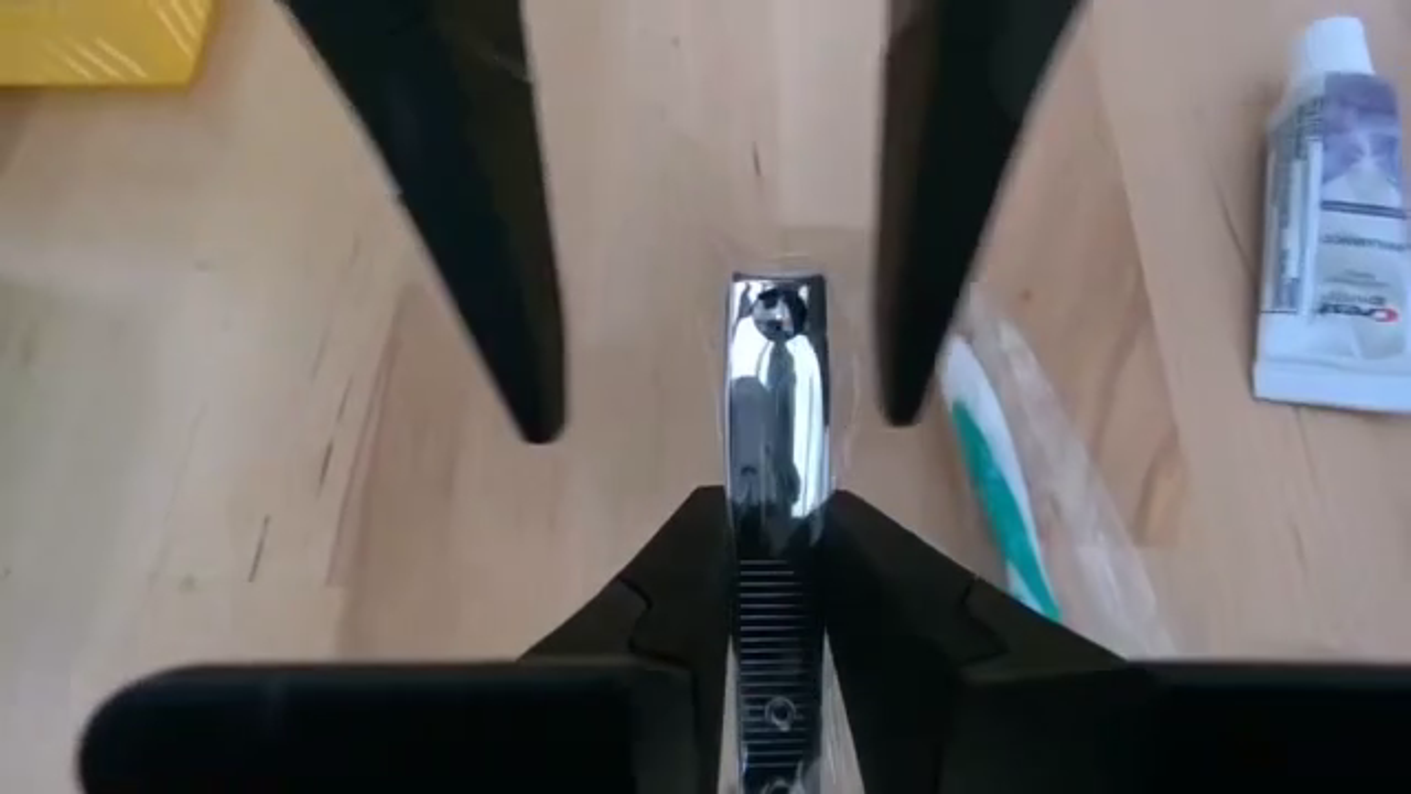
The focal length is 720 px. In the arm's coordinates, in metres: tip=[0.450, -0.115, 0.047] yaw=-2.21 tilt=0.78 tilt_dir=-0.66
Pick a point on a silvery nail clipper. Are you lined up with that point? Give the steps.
Silvery nail clipper: pixel (772, 409)
Spot straight below the gripper: (777, 528)
Error right in the image: about -0.003 m
Error up in the image: about 0.010 m
Image right, in the arm's axes = (cos(yaw), sin(yaw)) = (cos(-2.21), sin(-2.21)) = (-0.597, -0.803)
Image up, in the arm's axes = (-sin(yaw), cos(yaw)) = (0.803, -0.597)
Move = error right * image right + error up * image up = -0.003 * (-0.597, -0.803) + 0.010 * (0.803, -0.597) = (0.010, -0.004) m
Goal = tip + move = (0.450, -0.115) + (0.010, -0.004) = (0.460, -0.119) m
Distance to move = sqrt(0.010^2 + (-0.004)^2) = 0.011 m
Lined up (within 0.02 m)? 0.011 < 0.02, so yes
